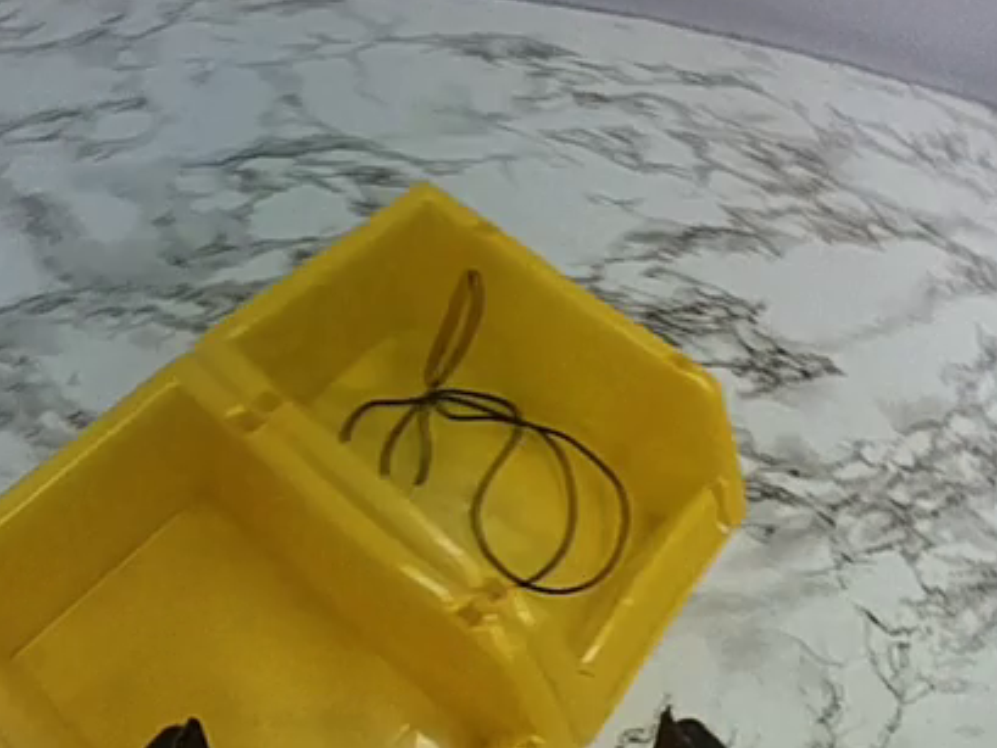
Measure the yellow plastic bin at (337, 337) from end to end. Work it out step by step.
Actual size ≈ 17.9 cm
Edge pixels: (334, 246), (684, 596)
Apparent size = √((684 − 334)² + (596 − 246)²) = 495 px
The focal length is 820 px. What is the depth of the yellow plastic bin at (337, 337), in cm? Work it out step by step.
Distance = focal length × actual size ÷ apparent size = 820 × 17.9 ÷ 495 = 29.7 cm
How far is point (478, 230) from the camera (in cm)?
30.9
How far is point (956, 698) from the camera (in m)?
0.29
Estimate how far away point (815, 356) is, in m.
0.40
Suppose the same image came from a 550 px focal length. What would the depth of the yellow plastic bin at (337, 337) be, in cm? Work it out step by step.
Distance = focal length × actual size ÷ apparent size = 550 × 17.9 ÷ 495 = 19.9 cm
